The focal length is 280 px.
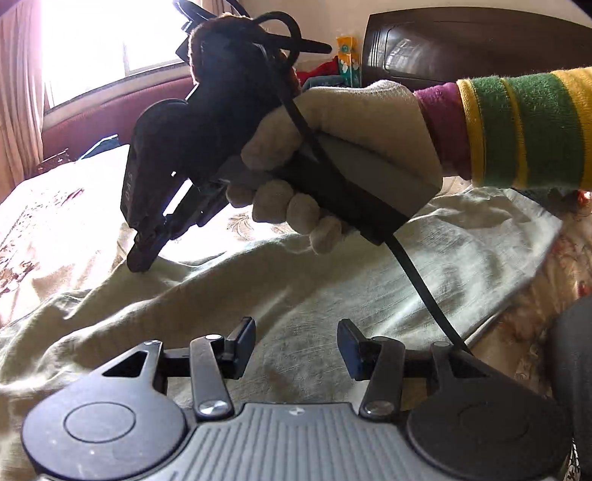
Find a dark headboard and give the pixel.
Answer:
(463, 41)

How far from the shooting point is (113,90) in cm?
157.6

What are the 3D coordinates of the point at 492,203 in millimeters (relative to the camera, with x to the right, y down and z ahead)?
(257, -52, 301)

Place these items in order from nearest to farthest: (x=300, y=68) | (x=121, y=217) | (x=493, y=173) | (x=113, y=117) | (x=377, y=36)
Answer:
(x=493, y=173) → (x=121, y=217) → (x=377, y=36) → (x=113, y=117) → (x=300, y=68)

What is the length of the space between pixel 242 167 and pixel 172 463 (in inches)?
5.40

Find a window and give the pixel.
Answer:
(104, 34)

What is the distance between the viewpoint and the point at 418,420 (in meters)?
0.049

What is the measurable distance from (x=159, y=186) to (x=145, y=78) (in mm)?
2229

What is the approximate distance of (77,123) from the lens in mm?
1459

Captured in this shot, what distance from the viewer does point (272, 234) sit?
28.2 centimetres

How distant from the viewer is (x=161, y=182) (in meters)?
0.146

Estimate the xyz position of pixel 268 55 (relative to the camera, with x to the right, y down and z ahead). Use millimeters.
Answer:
(-12, -87, 110)

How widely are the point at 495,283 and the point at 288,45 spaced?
232mm

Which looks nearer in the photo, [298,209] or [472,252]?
[298,209]

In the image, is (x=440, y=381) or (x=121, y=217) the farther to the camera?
(x=121, y=217)

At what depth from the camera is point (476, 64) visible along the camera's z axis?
3.021ft

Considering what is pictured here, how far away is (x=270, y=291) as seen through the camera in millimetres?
208

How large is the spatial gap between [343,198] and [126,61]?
8.228 ft

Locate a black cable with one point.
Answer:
(418, 283)

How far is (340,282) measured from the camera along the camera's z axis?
22.0 centimetres
